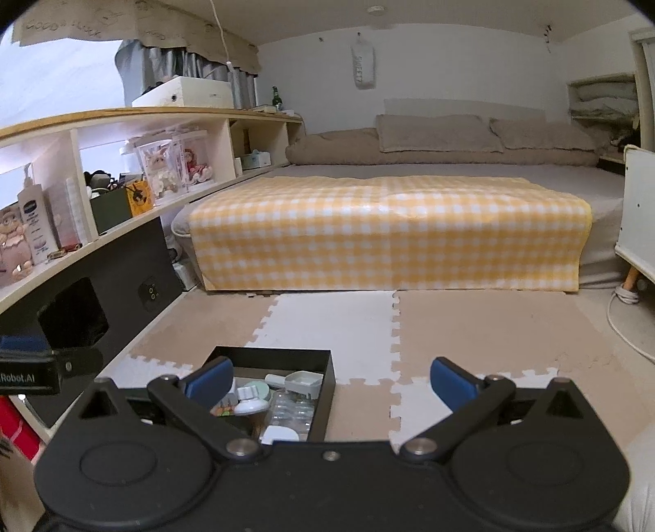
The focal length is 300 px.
1. What's the extra depth of point <569, 183> beyond point <367, 269>? Reply in plain English.
Depth difference is 221 mm.
2. Need depth of point <280, 124> from the camera. Reply in plain English.
It's about 1602 mm away.
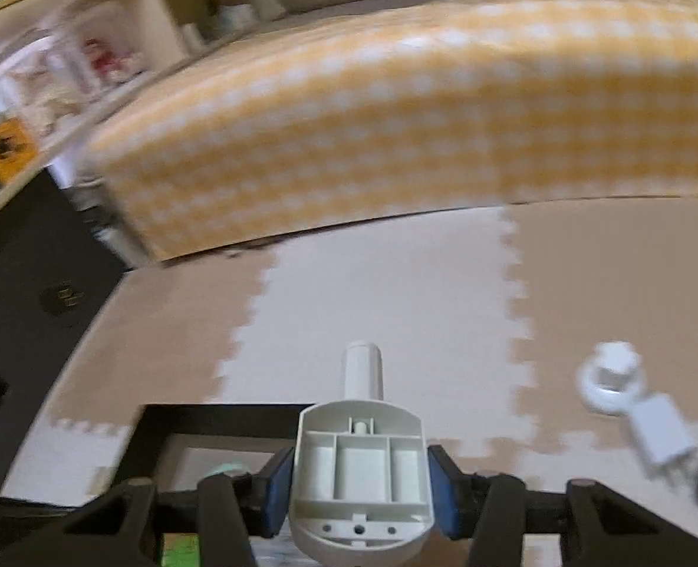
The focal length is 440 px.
3. What's the extra depth of point <185, 12> beyond point <59, 253>? Reply in plain English.
Depth difference is 582 mm.
4. Need depth of the white plug @ <662, 433> from the camera. Reply in plain English.
It's about 210 mm away.
